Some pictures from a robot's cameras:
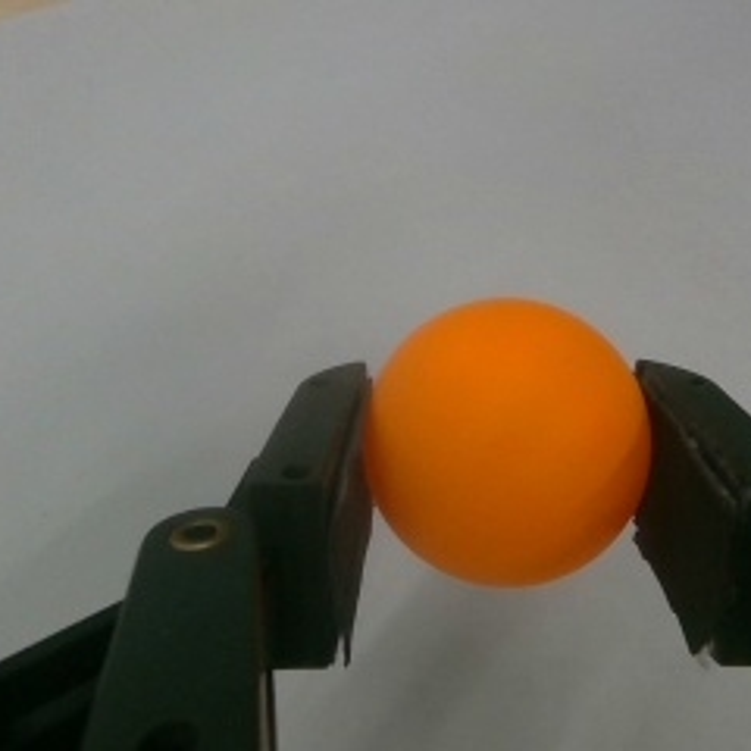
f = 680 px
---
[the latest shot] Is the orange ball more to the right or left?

right

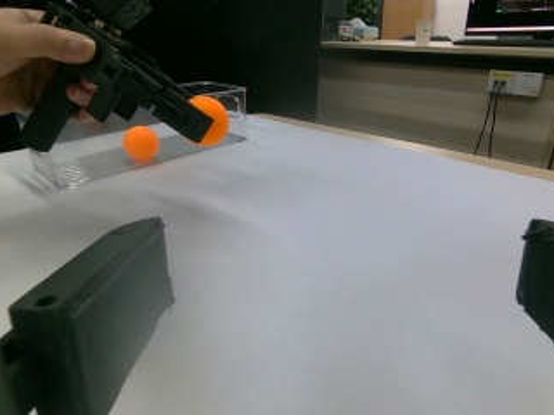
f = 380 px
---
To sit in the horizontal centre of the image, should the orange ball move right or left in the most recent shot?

right

